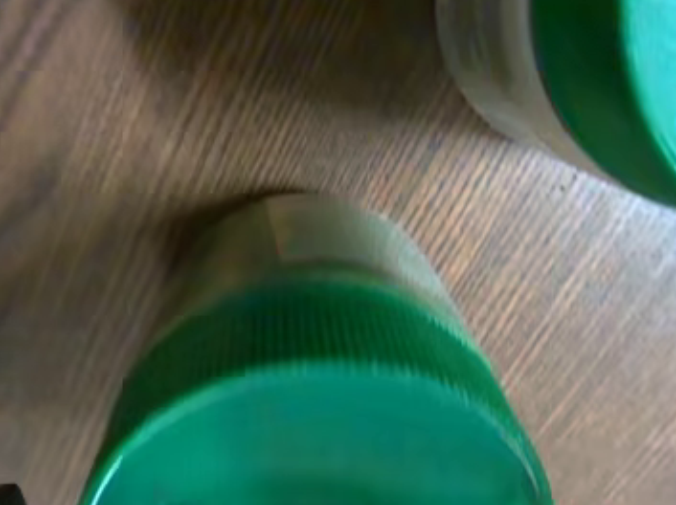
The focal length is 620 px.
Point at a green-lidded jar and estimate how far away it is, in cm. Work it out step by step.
Position in the image: (318, 494)
Edge pixels: (113, 416), (514, 416)
Size in pixels = 514 − 113 = 401 px
True size ≈ 5.1 cm
Depth = focal length × true size ÷ size in pixels = 620 × 5.1 ÷ 401 = 7.9 cm
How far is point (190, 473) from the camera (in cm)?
7.5
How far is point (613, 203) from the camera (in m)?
0.16
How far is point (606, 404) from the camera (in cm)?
18.2
